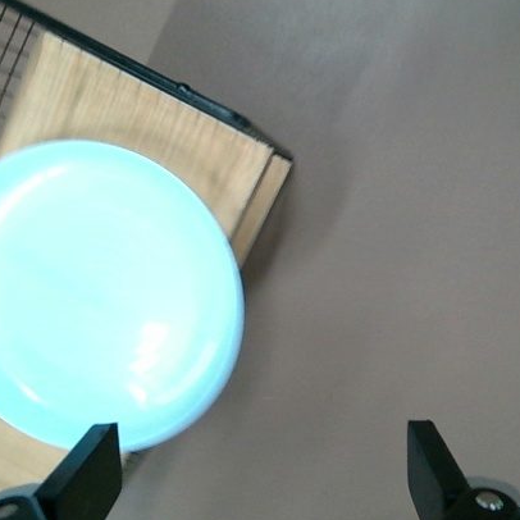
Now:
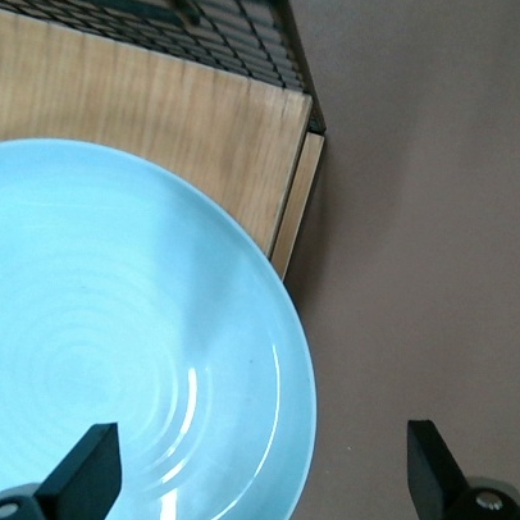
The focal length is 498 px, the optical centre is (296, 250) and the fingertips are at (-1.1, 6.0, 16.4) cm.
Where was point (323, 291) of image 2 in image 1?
[273, 274]
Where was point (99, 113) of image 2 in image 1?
[140, 131]
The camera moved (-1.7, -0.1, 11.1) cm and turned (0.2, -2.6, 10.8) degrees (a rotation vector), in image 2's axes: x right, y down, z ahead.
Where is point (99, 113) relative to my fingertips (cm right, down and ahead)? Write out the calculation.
Match in image 1: (140, 131)
Lens distortion: small
Without the rotation = (140, 131) rotated by (-0.2, 2.6, -10.8) degrees = (145, 163)
Disparity in y = 163 − 113 = 50 px
Pixels from centre = 163 − 250 = -87 px
Depth = (focal length × move down − pixels from centre × move ahead) ÷ disparity = (498 × (-0.1) − (-87) × 11.1) ÷ 50 = (-49.8 − (-965.7)) ÷ 50 = 915.9 ÷ 50 = 18.3 cm
Right of the camera = (x − centre x) × depth ÷ focal length = (99 − 296) × 18.3 ÷ 498 = -7.2 cm
Down from the camera = (y − centre y) × depth ÷ focal length = (113 − 250) × 18.3 ÷ 498 = -5.0 cm
Offset = (right, down, depth) − fingertips = (-7.2, -5.0, 18.3) − (-1.1, 6.0, 16.4) = (-6.1, -11.0, 1.9) cm
Between the fingers? no
